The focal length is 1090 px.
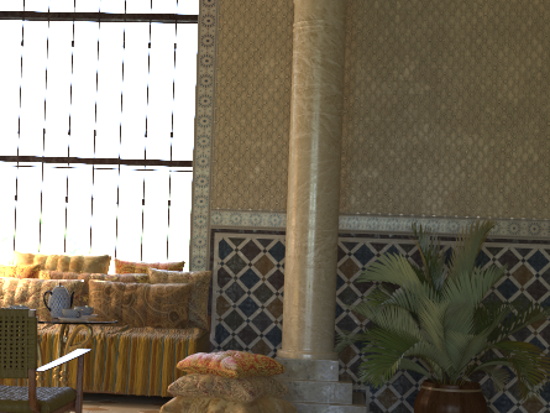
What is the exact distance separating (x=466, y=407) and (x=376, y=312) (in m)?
1.31

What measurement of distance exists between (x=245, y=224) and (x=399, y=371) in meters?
2.47

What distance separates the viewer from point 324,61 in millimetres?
11956

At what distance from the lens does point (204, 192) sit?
42.2ft

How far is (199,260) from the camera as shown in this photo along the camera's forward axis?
12813 mm

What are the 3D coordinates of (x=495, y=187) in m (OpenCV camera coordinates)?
(2.52, -0.21, 12.70)

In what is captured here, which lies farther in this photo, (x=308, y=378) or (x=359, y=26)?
(x=359, y=26)

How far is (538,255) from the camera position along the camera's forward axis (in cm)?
1264

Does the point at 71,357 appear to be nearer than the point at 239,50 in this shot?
Yes

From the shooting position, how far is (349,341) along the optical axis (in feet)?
39.3

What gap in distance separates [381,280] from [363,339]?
48.0 inches

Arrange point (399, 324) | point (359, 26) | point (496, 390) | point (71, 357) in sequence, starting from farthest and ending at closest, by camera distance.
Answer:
1. point (359, 26)
2. point (496, 390)
3. point (399, 324)
4. point (71, 357)

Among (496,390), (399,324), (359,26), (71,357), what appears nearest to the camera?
(71,357)

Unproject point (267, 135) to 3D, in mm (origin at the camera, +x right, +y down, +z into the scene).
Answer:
(-91, -827, 12856)

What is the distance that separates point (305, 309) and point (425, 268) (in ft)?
4.45

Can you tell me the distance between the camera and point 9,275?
490 inches

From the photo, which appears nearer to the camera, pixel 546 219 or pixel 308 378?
pixel 308 378

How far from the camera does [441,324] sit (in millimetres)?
11183

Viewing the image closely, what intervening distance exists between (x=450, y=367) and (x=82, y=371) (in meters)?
5.22

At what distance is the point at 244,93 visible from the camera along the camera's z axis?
12.9 m

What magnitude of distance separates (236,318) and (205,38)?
130 inches

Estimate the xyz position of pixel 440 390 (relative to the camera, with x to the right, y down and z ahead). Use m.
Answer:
(1.68, 1.86, 11.10)

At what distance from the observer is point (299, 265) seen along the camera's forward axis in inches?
467
